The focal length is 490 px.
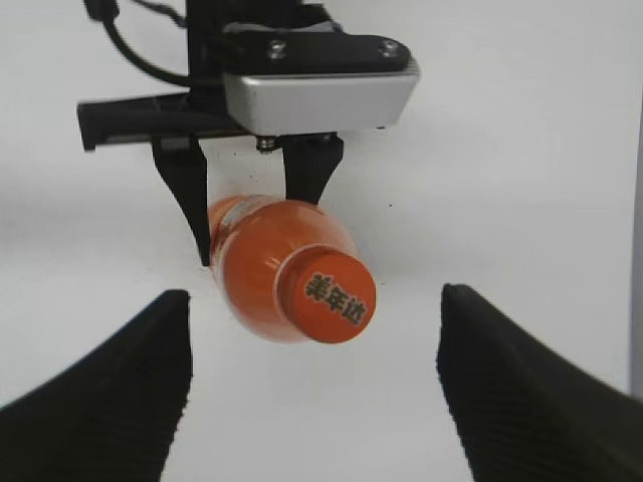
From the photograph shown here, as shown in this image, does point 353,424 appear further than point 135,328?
Yes

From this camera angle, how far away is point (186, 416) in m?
0.380

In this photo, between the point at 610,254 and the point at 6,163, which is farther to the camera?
the point at 610,254

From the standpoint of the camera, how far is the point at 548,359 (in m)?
0.085

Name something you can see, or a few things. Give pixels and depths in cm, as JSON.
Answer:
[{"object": "orange cap", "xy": [335, 295], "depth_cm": 15.4}]

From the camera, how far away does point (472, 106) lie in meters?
0.444

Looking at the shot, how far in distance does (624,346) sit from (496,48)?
0.322m

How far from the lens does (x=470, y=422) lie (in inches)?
4.03

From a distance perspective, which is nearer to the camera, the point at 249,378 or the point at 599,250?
the point at 249,378

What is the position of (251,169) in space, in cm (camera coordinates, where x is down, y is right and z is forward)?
(-4.2, -5.7, 39.0)

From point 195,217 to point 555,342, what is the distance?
37.8 centimetres

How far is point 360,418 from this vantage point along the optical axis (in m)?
0.419

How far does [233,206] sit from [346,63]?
13.1cm

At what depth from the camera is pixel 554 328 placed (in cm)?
47.4

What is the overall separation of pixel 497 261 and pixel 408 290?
0.093 metres

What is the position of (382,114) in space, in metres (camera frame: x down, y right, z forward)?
(-0.043, 0.024, 0.199)

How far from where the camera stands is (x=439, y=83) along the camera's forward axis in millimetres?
434

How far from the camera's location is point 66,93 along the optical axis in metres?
0.348
